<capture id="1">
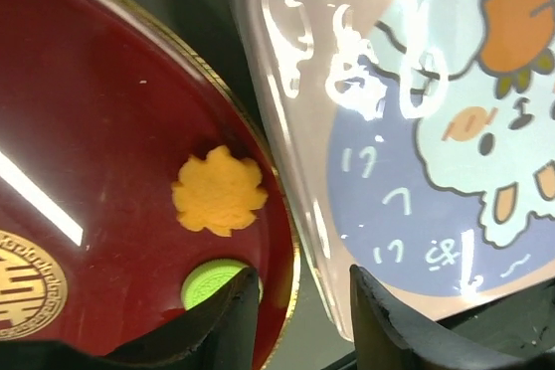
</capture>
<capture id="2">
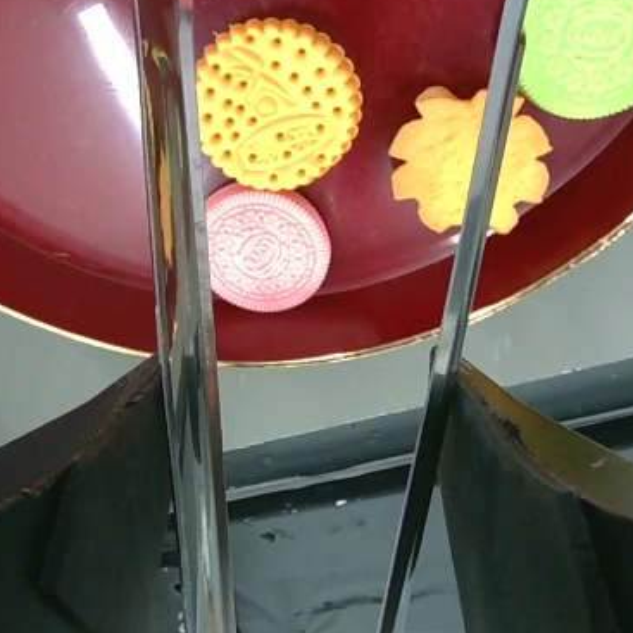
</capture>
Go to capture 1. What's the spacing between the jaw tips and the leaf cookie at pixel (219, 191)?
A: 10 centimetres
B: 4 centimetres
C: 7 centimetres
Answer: C
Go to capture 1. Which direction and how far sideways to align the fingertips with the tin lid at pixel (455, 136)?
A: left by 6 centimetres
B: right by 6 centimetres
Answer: B
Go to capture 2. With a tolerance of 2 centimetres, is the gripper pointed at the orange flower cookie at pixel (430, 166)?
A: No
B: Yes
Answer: A
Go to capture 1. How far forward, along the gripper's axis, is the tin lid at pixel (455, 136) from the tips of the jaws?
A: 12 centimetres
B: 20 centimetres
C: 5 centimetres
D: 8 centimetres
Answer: C
